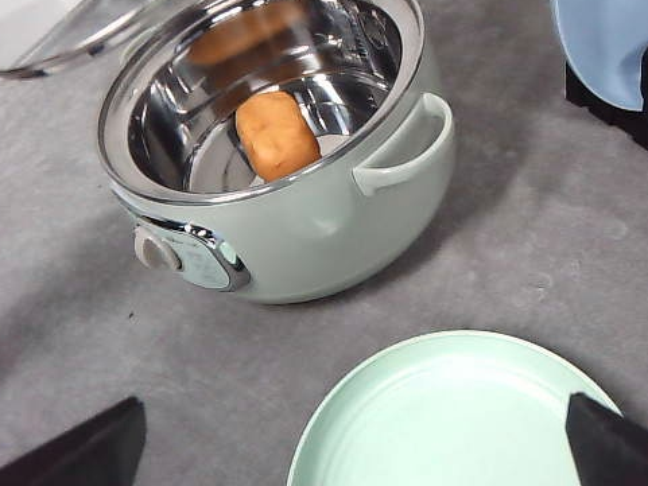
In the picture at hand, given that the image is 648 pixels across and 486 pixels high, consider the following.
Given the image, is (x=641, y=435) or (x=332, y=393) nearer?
(x=641, y=435)

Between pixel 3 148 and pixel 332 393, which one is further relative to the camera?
pixel 3 148

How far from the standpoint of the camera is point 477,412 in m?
0.363

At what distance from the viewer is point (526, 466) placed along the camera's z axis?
0.336 m

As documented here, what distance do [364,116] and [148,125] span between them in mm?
169

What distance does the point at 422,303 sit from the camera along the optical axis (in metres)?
0.430

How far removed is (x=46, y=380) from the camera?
502mm

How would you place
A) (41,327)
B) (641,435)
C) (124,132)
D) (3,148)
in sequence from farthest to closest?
(3,148)
(41,327)
(124,132)
(641,435)

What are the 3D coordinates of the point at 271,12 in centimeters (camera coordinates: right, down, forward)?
(-4.0, -17.9, 48.8)

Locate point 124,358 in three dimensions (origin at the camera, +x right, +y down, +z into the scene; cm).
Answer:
(-15.7, 9.2, 48.9)

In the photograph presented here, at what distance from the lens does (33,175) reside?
678 mm

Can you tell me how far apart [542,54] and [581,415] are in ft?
1.617

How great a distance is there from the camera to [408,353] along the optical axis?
388 millimetres

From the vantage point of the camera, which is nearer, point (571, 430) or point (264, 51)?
point (571, 430)

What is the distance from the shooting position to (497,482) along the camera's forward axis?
33.8cm

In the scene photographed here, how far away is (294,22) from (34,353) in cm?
34.6

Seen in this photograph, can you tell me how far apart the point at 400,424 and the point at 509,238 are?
0.523 feet

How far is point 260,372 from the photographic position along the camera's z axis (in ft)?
1.446

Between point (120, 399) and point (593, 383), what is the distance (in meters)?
0.335

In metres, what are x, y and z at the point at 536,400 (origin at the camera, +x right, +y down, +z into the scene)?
(0.126, 0.093, 0.353)

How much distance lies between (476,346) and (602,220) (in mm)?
137

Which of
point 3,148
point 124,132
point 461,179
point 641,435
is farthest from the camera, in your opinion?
point 3,148

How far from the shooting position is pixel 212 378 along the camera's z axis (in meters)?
0.451
